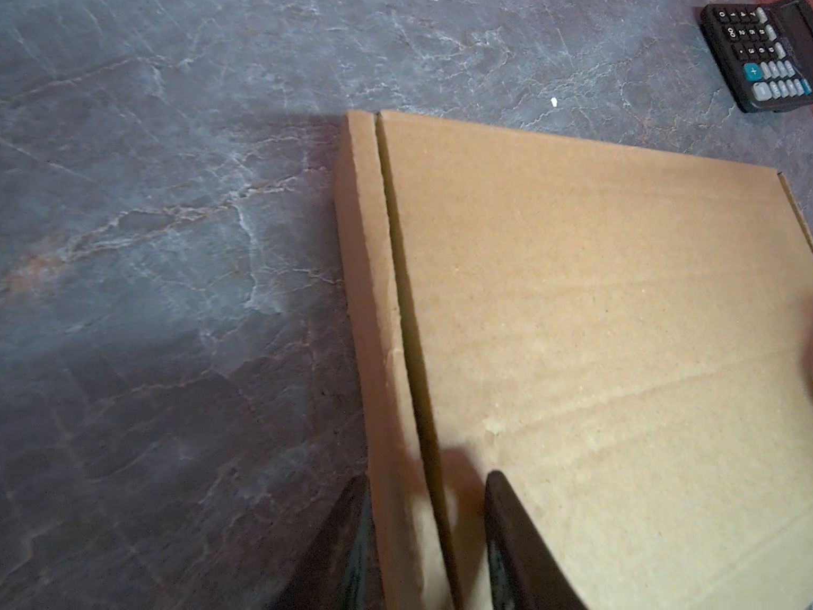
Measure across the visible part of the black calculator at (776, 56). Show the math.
Actual size: about 12.0 cm
Edge pixels: (751, 4), (800, 106)
Size in the image = sqrt((800 - 751)^2 + (106 - 4)^2) = 113 px
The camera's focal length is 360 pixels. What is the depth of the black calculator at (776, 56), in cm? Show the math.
Depth = focal length * actual size / size in the image = 360 * 12.0 / 113 = 38.2 cm
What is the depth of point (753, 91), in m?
0.36
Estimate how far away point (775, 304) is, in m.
0.19
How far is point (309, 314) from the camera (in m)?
0.14
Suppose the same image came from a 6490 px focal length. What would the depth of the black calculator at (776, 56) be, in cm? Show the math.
Depth = focal length * actual size / size in the image = 6490 * 12.0 / 113 = 689.2 cm
